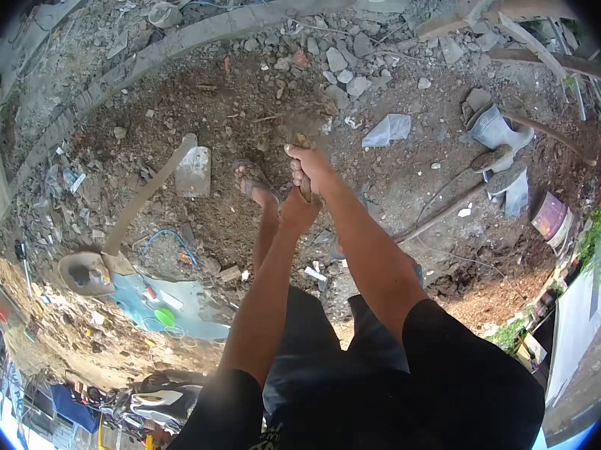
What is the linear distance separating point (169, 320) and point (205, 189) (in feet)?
3.151

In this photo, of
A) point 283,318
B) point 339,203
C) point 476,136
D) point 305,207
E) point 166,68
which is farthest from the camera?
point 476,136

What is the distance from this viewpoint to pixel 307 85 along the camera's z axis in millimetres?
768

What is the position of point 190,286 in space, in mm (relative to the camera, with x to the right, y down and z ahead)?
(-613, 338, 1148)

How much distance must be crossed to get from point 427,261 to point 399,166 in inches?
24.72

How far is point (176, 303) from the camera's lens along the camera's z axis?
123.2 cm

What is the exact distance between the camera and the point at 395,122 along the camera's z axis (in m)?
0.813

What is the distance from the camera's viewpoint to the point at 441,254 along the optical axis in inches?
44.81

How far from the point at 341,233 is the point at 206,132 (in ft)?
2.344

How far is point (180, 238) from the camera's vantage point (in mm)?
970

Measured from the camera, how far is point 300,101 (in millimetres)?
753

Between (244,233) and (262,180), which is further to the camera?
(244,233)

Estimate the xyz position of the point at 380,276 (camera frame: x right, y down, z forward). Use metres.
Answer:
(0.124, 0.080, 0.337)

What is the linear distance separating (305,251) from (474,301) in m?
1.457

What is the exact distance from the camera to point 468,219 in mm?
1028

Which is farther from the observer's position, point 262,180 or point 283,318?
point 262,180

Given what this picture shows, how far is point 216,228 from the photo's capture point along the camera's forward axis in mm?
1008

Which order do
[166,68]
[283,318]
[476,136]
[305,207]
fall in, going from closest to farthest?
1. [283,318]
2. [305,207]
3. [166,68]
4. [476,136]

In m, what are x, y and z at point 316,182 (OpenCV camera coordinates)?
(0.032, -0.084, 0.454)

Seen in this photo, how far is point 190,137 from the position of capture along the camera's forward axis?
78.5 centimetres

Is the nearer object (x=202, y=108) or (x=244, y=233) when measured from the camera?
(x=202, y=108)

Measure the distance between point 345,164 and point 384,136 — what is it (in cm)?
20.9

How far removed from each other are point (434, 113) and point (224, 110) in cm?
87.8
